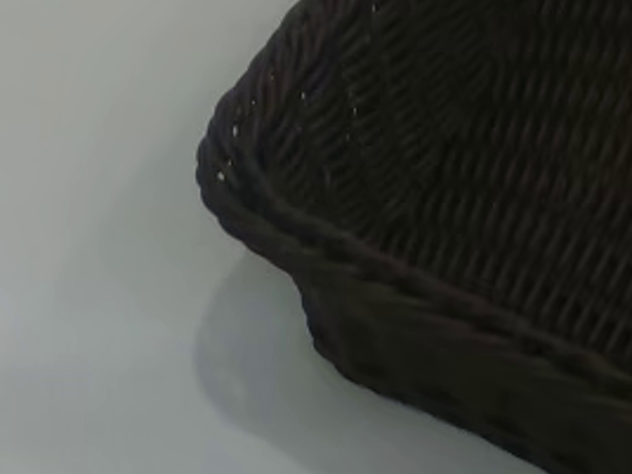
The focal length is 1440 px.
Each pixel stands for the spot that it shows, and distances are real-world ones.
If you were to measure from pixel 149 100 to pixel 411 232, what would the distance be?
0.126 metres

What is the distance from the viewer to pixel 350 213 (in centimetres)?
47.9

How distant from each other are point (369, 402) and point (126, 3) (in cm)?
20.6

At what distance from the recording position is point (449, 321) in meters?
0.385

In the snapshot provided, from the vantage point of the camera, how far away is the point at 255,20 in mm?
587

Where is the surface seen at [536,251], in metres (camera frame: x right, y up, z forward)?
(0.075, -0.005, 0.491)

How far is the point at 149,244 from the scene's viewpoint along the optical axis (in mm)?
526

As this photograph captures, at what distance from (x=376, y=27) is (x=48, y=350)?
15.9 centimetres

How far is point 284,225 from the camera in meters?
0.403

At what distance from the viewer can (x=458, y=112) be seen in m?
0.531

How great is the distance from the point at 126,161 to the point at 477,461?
178 millimetres

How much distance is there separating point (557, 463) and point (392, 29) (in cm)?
15.0

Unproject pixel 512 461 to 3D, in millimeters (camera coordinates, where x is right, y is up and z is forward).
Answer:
(65, -74, 472)

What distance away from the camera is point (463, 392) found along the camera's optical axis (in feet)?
1.449

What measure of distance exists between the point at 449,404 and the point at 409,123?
101 mm

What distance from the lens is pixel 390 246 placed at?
501mm

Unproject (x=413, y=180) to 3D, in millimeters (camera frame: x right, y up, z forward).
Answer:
(35, 20, 511)

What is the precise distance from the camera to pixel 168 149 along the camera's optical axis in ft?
1.804
